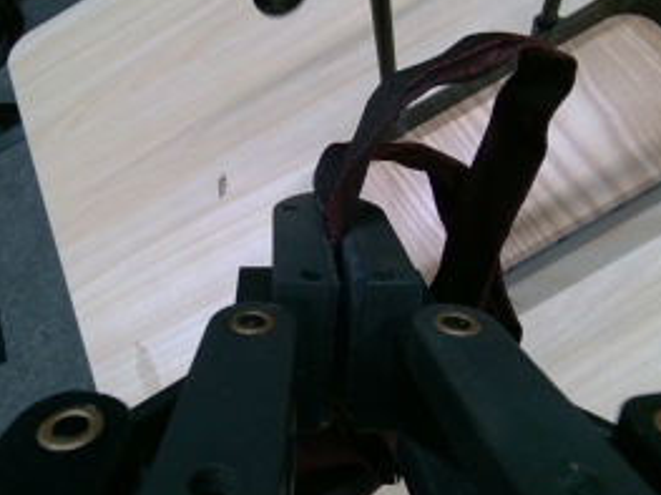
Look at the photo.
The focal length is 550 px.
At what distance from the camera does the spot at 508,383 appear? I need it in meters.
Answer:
0.066 meters
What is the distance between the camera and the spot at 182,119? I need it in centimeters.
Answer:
34.6 centimeters
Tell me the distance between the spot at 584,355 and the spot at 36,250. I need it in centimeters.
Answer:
111.0 centimeters
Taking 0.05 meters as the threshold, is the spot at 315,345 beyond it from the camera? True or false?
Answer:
true
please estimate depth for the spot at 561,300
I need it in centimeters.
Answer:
26.2 centimeters
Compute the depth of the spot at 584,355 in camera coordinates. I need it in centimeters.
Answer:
25.2 centimeters
